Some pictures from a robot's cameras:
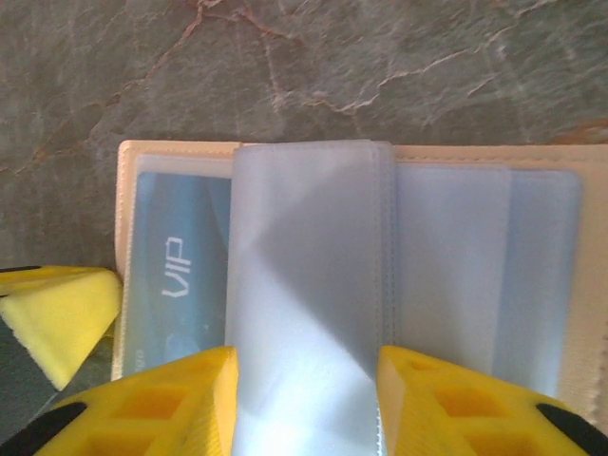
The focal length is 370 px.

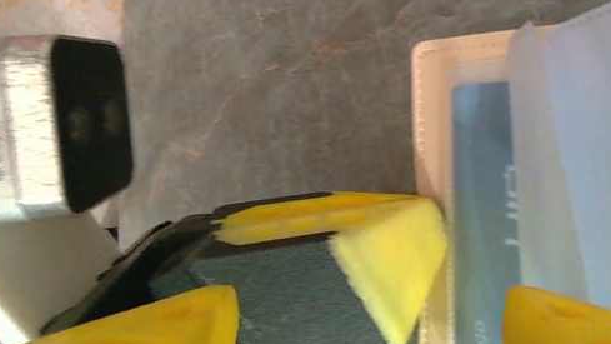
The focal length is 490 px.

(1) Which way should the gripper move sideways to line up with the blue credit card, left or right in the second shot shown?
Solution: right
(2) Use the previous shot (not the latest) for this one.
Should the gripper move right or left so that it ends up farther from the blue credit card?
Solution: right
